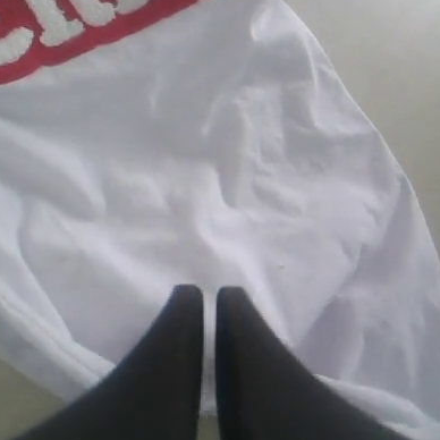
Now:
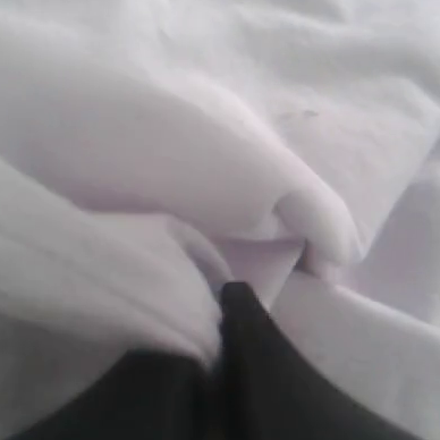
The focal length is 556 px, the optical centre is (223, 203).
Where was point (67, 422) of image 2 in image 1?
on the gripper
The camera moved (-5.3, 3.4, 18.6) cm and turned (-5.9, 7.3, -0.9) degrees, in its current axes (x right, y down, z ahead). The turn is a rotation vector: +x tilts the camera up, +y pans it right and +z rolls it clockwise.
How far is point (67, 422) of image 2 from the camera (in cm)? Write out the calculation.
In image 1: it moves with the camera, so can't triangulate
Depth by eye ≈ 6.7 cm
